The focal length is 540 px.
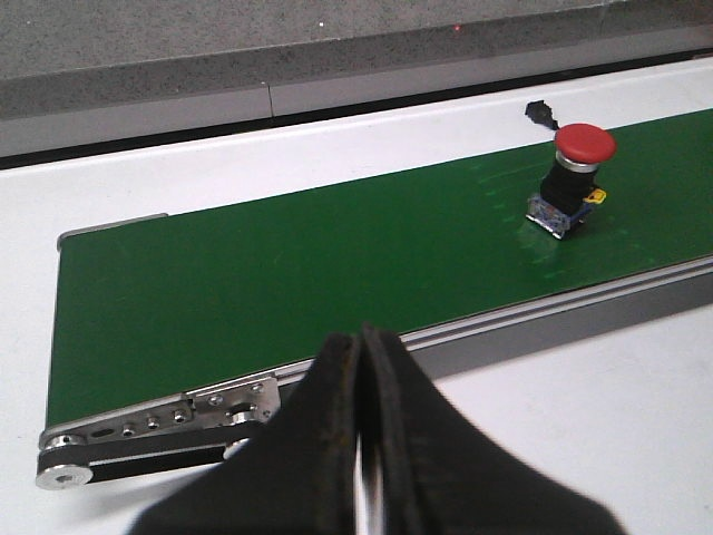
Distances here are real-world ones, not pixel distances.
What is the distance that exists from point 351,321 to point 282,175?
24.1 cm

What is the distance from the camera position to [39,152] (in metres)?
0.557

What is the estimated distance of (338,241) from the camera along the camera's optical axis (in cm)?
39.5

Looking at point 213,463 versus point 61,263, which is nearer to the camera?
point 213,463

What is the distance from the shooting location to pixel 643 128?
0.479 m

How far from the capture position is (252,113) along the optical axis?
58.7 centimetres

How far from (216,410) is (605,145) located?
11.43 inches

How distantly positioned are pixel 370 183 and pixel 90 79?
28.5cm

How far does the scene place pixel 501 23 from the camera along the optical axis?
22.54 inches

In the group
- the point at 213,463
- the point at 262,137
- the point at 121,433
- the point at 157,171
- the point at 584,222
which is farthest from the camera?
the point at 262,137

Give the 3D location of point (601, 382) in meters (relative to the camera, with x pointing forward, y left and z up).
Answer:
(0.393, -0.174, -0.100)

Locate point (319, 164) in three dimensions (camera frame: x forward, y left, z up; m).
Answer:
(0.558, 0.039, 0.080)

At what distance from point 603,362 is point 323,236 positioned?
0.737 feet

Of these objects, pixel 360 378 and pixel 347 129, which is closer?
pixel 360 378

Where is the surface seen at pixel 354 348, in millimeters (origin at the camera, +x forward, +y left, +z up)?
(107, 1, -21)

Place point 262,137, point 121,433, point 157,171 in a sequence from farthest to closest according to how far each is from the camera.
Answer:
point 262,137 > point 157,171 > point 121,433

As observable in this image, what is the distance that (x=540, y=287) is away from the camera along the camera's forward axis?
0.365m

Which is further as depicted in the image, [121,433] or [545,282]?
[545,282]

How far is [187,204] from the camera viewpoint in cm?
51.8

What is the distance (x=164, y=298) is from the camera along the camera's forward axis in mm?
361

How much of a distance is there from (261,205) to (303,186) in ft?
0.395

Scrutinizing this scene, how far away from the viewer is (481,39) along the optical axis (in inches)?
22.84

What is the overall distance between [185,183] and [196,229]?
0.150m
